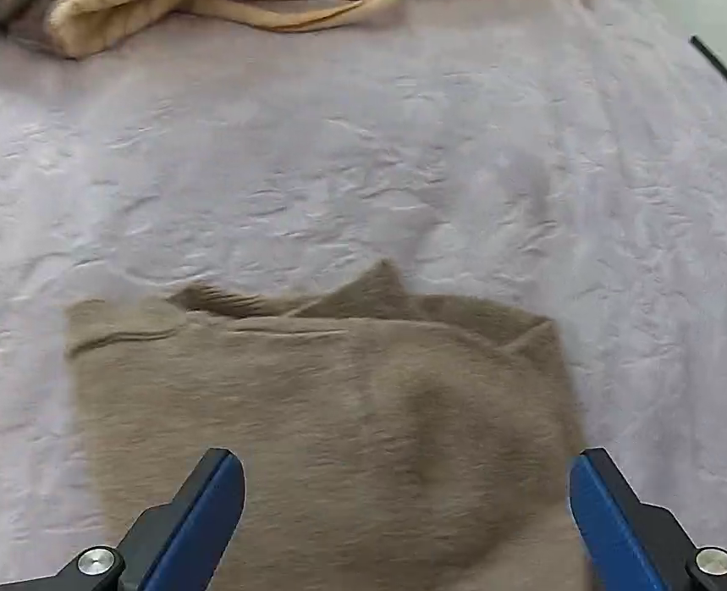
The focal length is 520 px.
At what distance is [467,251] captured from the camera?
322mm

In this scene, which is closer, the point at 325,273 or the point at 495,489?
the point at 495,489

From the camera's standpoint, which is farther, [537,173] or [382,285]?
[537,173]

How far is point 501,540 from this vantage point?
200 millimetres

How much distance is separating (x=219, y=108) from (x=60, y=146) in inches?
4.71

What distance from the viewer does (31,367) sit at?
25.2 centimetres

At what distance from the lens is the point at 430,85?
1.266 ft

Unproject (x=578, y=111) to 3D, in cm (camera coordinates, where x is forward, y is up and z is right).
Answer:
(40.2, 16.0, 18.1)

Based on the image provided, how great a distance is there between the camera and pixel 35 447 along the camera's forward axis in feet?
0.773

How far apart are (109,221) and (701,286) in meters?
0.410

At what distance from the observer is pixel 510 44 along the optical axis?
437 millimetres

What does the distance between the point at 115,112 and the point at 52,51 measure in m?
0.126

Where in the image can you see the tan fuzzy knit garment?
(336, 433)

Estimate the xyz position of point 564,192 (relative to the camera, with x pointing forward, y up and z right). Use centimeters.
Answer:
(35.6, 7.6, 14.5)

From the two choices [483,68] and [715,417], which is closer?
[715,417]

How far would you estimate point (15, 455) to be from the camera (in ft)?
0.760

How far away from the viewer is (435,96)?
1.247 ft

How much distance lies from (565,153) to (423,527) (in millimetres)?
303
